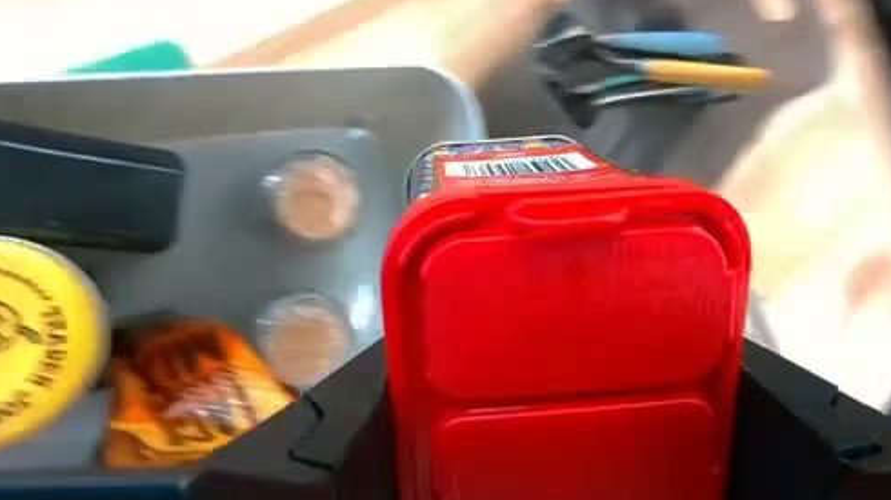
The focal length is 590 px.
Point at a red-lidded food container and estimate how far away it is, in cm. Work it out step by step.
Location: (564, 360)
Endpoints: (386, 350), (740, 350)
Size in pixels = 740 − 386 = 354 px
Actual size ≈ 4.4 cm
Distance from the camera = focal length × actual size / size in pixels = 590 × 4.4 / 354 = 7.3 cm
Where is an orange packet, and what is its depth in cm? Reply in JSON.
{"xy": [190, 390], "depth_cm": 19.5}
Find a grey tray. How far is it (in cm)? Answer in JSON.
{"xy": [235, 108], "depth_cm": 22.5}
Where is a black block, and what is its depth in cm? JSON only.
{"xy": [55, 180], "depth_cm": 15.9}
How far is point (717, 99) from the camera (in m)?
0.412
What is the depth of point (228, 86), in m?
0.198
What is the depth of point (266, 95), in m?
0.217
